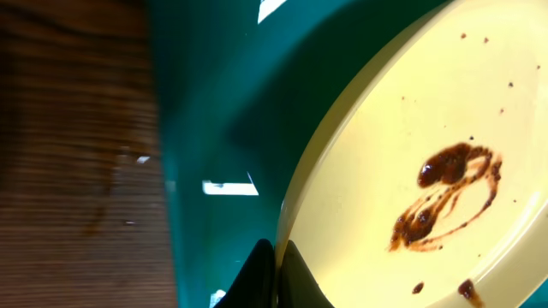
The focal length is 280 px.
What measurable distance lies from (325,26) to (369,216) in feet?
0.253

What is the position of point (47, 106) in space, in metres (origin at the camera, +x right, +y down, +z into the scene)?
(-0.083, -0.018, 0.100)

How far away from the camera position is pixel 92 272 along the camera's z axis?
140 millimetres

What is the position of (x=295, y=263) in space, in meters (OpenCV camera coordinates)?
(0.005, 0.029, 0.074)

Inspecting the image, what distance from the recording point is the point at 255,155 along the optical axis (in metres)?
0.124

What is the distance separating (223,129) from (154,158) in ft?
0.105

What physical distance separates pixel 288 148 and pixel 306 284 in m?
0.069

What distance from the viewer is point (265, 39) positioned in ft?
0.334

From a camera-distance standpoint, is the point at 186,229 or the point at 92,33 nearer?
the point at 92,33

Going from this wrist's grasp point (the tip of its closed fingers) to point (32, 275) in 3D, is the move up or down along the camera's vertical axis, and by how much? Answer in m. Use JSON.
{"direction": "down", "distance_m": 0.025}

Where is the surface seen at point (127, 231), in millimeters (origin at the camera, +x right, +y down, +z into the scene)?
(-71, 37, 132)

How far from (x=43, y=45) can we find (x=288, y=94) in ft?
0.282

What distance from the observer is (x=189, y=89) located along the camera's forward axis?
10.6 cm

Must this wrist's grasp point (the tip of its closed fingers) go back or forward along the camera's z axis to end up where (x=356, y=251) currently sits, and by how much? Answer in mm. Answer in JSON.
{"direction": "forward", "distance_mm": 25}

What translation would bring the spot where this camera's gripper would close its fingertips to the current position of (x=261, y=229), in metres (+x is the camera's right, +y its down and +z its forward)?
(-0.006, 0.005, 0.050)

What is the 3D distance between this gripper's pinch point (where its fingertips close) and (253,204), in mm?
44

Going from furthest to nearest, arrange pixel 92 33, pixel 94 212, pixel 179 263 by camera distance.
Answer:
1. pixel 179 263
2. pixel 94 212
3. pixel 92 33

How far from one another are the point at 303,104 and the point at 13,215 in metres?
0.132

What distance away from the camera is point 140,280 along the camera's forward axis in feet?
0.485

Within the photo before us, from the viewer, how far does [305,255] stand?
0.109 meters

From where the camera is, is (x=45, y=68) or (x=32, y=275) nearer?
(x=45, y=68)

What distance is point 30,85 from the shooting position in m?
0.096

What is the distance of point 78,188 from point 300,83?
0.104m

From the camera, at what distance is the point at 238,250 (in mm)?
149

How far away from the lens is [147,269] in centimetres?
14.5

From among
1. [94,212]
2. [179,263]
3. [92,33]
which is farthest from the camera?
[179,263]
